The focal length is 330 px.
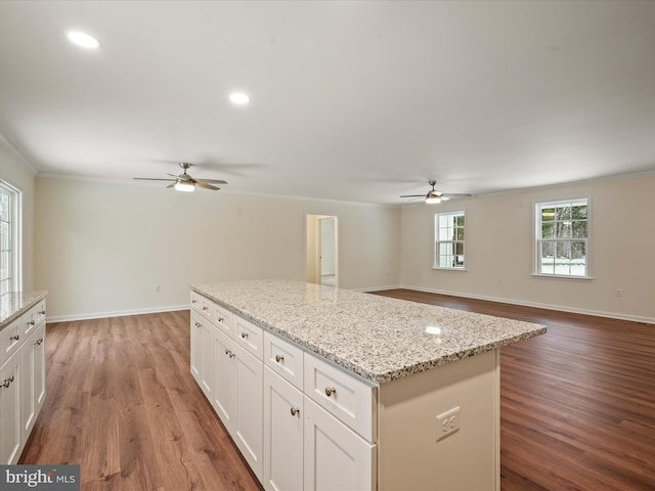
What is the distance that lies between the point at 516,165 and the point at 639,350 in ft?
8.46

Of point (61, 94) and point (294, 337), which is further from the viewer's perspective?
point (61, 94)

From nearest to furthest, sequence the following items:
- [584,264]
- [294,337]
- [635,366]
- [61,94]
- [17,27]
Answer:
[294,337] → [17,27] → [61,94] → [635,366] → [584,264]

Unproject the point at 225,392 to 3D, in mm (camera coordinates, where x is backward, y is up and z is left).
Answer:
(-2115, -941, 652)

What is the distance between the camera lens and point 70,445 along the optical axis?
2029 millimetres

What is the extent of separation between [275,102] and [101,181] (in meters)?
4.45

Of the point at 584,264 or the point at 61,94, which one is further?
the point at 584,264

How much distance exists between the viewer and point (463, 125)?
3.04 m

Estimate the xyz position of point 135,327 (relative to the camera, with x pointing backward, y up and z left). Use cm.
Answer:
(-485, -121, 282)

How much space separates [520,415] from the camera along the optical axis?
2.33 meters

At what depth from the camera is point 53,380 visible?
300 cm

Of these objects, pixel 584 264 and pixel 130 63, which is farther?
pixel 584 264

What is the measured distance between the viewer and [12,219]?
13.6 ft

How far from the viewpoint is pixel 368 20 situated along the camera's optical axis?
5.39ft

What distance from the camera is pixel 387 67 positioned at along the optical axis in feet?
6.75

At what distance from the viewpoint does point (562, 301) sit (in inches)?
235

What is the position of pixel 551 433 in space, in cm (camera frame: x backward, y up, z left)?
(-211, -120, -143)

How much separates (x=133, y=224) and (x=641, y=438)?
21.9 ft

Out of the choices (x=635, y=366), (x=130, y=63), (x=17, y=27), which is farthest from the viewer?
(x=635, y=366)

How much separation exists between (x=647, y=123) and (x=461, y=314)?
9.46 feet

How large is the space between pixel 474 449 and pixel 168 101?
2.87 meters

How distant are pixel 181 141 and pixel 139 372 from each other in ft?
7.70

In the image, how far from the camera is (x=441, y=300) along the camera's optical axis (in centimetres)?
711
